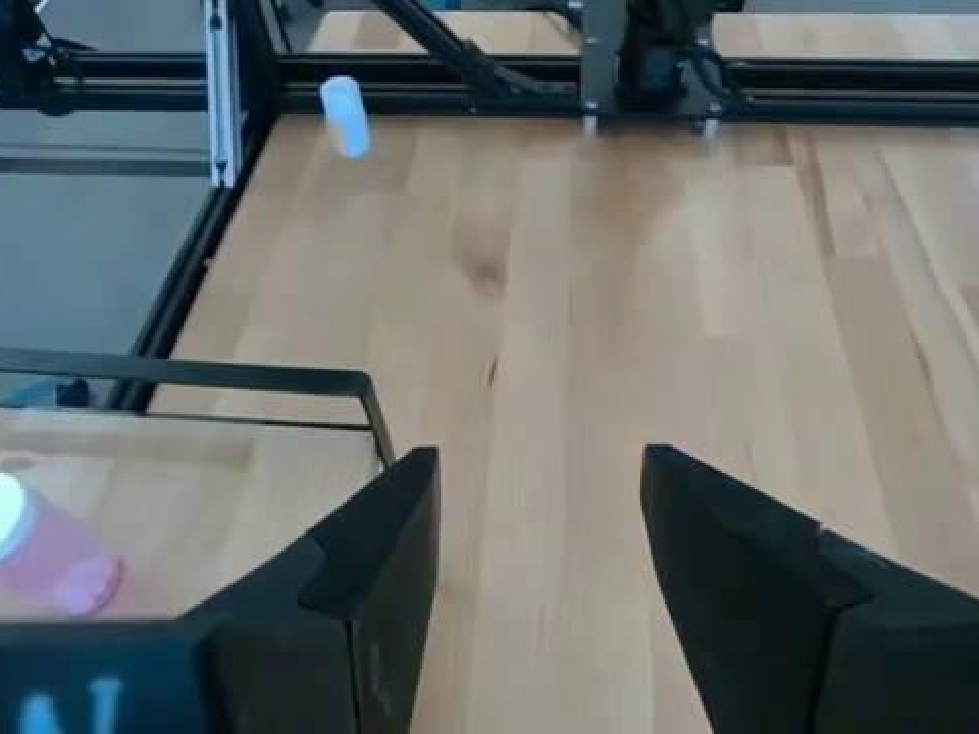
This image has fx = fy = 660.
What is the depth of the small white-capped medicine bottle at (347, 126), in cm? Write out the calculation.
True size ≈ 6.9 cm
Endpoints: (336, 76), (355, 158)
Size in the image = √((355 − 336)² + (158 − 76)²) = 84 px
Depth = focal length × true size / size in the image = 660 × 6.9 / 84 = 54.2 cm
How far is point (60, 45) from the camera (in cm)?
66.1
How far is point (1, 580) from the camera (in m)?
0.192
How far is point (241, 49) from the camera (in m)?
0.579
